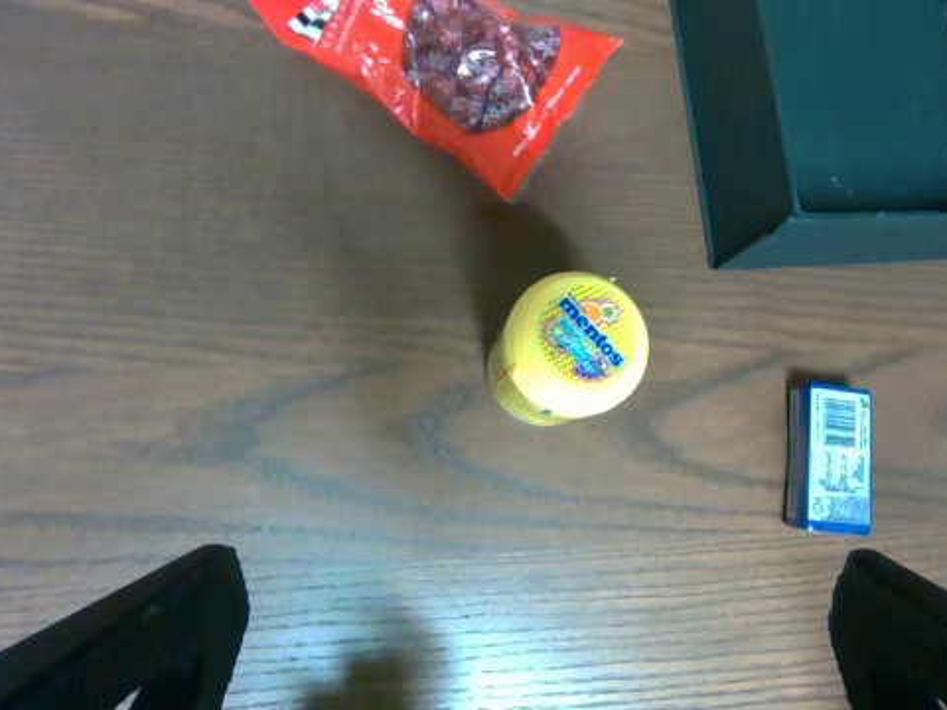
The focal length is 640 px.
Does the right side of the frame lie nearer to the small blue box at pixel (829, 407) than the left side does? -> yes
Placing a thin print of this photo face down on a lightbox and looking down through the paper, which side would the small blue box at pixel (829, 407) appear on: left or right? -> left
